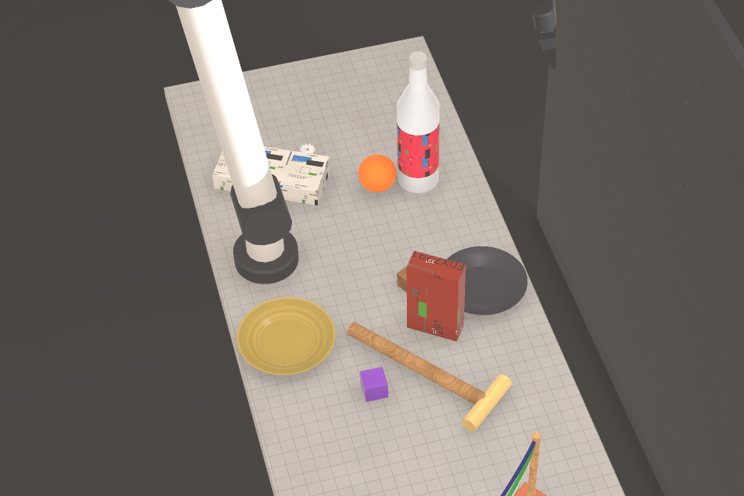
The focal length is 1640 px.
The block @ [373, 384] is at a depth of 2.68 m.
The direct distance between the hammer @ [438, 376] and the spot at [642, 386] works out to 0.75 m.
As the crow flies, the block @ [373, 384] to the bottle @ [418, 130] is 0.48 m.
